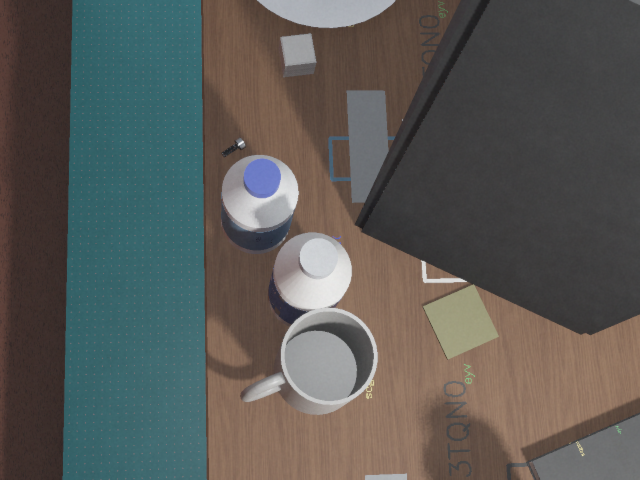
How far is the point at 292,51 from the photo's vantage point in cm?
97.0

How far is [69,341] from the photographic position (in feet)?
5.912

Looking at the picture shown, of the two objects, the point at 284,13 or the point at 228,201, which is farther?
the point at 284,13

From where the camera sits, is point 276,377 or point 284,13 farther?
point 284,13

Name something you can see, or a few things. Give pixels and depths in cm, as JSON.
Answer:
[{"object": "cube", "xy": [297, 55], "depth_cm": 96.9}, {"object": "bottle", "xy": [308, 276], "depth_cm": 80.1}]

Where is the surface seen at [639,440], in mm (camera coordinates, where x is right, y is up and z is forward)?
(289, -181, 924)

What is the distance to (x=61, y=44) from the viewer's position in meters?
1.801

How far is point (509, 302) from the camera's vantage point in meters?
0.963

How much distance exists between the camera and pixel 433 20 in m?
1.026

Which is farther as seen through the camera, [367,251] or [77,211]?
[77,211]

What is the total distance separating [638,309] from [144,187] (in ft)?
3.975

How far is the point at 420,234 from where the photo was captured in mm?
896

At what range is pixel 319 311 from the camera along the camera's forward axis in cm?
83.4

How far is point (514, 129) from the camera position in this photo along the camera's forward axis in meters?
0.631

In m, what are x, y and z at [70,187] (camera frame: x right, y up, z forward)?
(-0.456, 0.096, 1.869)

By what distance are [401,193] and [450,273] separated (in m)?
0.167

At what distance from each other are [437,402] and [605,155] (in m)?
0.384

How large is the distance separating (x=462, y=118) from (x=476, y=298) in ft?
1.117
